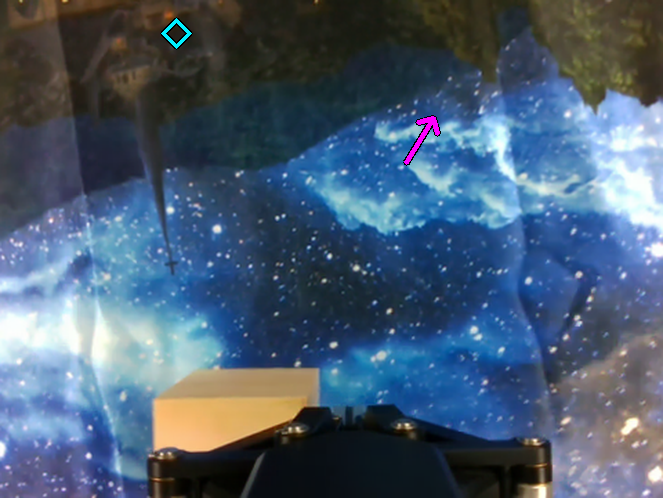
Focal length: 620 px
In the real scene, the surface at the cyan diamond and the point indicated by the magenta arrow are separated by 13 cm, point to point.
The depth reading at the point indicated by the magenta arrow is 29 cm.
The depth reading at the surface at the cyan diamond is 30 cm.
